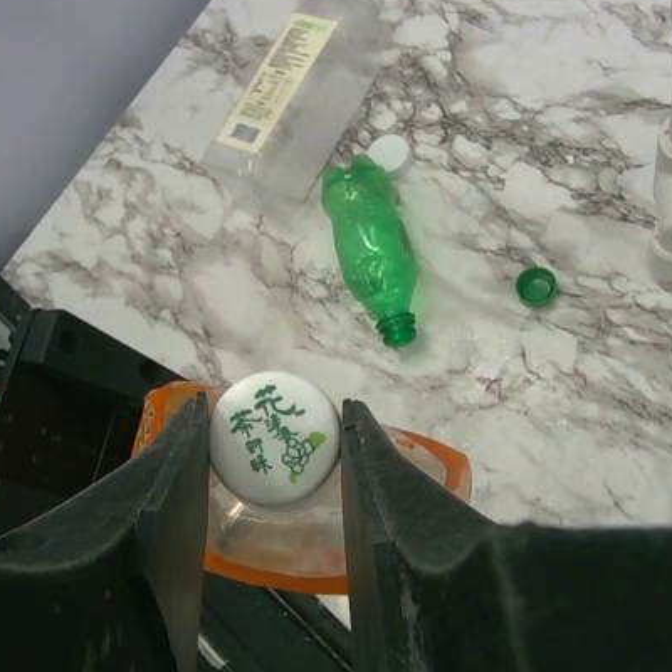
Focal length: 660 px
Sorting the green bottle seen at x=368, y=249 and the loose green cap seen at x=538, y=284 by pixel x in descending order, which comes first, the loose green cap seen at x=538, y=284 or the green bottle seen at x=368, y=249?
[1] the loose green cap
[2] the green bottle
1
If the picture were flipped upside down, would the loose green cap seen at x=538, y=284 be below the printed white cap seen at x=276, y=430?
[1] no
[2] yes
2
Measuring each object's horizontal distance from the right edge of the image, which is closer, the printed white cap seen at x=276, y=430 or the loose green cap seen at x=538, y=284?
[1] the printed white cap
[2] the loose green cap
2
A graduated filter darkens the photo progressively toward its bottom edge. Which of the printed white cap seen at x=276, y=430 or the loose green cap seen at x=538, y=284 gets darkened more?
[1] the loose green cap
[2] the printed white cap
2
